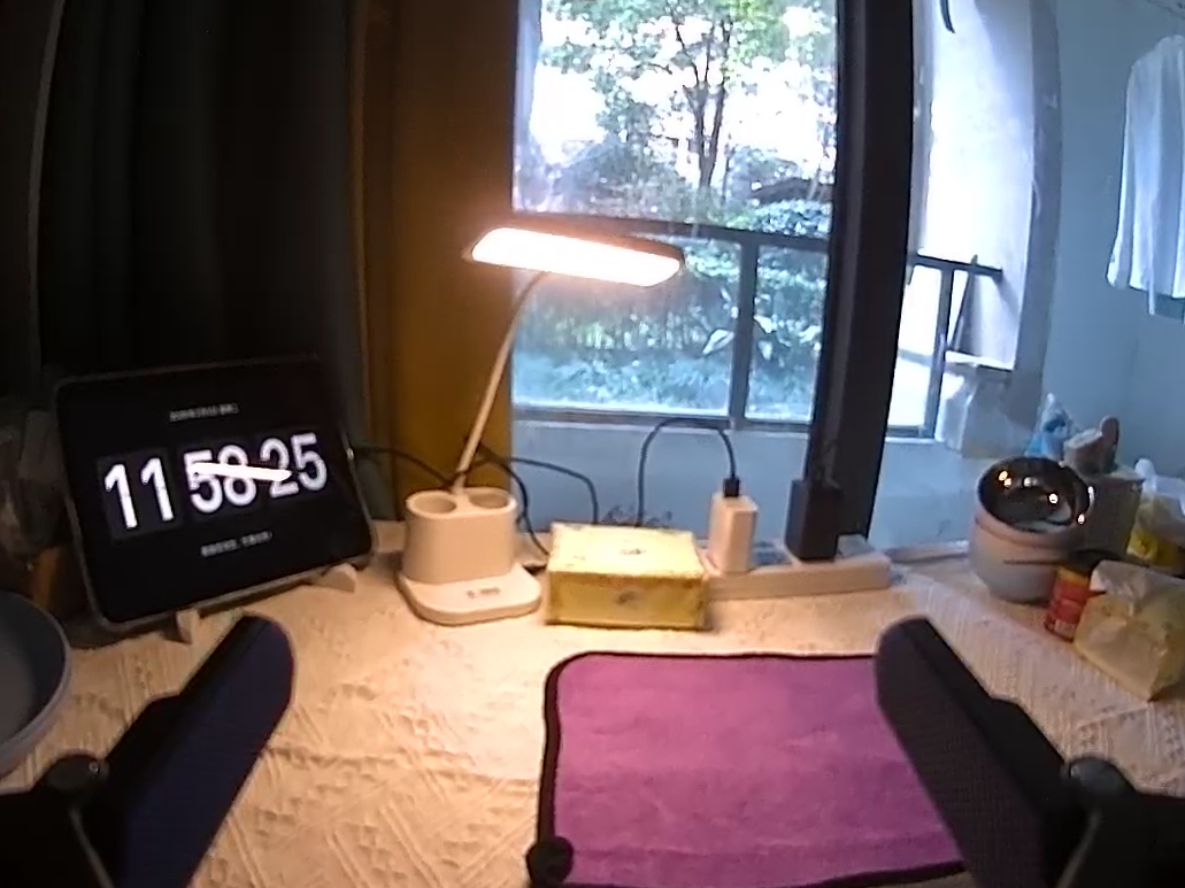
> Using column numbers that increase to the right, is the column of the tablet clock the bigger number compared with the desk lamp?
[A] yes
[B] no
[B] no
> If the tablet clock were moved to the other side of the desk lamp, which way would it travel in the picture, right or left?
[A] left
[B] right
[B] right
